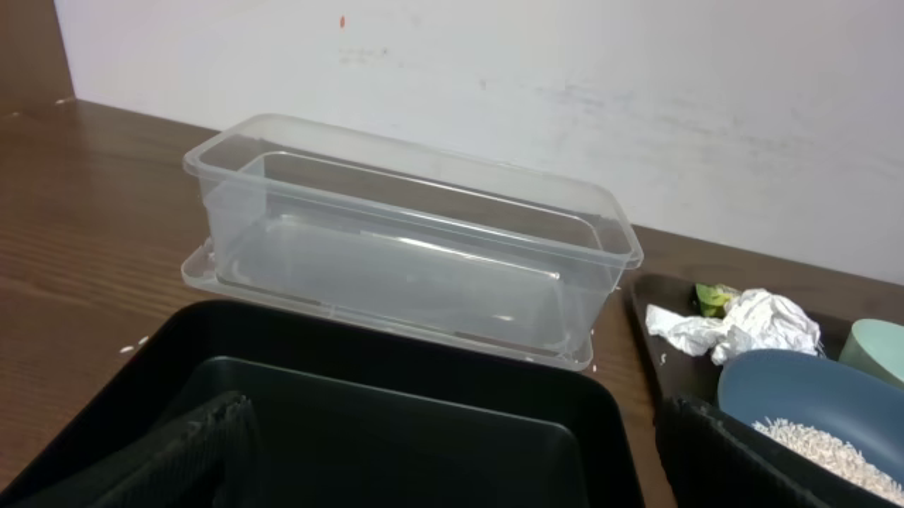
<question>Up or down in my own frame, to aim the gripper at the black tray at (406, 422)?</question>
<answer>To aim directly at the black tray at (406, 422), the end effector must shift, in its own frame, down.</answer>
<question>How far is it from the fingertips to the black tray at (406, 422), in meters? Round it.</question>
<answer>I estimate 0.20 m.</answer>
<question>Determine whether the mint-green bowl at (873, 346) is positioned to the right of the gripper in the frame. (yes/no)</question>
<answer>yes</answer>
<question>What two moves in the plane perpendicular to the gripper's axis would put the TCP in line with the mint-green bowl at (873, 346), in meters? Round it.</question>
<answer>Move 0.35 m to the right and 0.16 m down.</answer>
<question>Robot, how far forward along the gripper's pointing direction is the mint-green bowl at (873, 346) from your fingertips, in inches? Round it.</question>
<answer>9 in or so.</answer>
